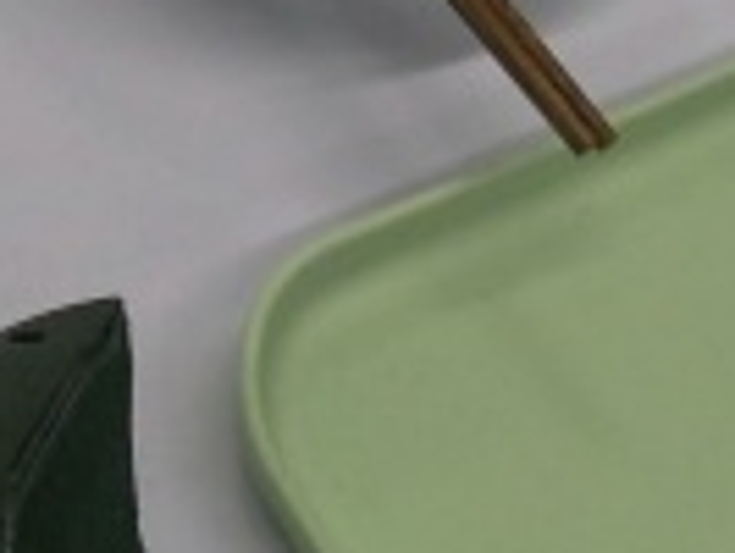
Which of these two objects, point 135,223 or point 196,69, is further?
point 196,69

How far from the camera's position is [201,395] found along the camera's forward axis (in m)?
0.203

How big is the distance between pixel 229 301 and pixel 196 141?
3.5 cm

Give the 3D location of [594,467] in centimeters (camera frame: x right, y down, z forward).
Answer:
(4.1, 3.4, 21.4)

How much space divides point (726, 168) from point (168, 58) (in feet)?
0.395

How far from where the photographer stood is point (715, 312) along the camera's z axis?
241mm

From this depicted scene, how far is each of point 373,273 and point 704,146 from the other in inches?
3.50

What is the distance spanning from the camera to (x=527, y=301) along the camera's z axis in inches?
9.00

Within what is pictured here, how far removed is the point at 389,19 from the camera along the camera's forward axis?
262 mm

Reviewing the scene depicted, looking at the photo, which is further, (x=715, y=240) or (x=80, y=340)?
(x=715, y=240)

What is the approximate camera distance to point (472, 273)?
0.228 meters

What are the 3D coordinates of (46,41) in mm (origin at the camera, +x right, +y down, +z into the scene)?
(-61, -45, 233)

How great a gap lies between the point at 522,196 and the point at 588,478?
0.192 ft

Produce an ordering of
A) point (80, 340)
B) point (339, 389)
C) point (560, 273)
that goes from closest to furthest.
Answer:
point (80, 340), point (339, 389), point (560, 273)

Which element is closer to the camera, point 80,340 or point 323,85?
point 80,340

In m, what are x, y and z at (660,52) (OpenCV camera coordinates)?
(0.067, -0.051, 0.281)

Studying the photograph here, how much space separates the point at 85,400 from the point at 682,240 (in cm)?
18.2

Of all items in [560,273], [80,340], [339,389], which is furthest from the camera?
[560,273]

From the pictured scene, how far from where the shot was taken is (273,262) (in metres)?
0.222

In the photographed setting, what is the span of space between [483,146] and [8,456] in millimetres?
184

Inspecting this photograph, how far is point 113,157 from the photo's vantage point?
223 mm

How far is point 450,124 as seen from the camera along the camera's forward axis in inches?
9.89

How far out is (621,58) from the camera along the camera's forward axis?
0.907 ft
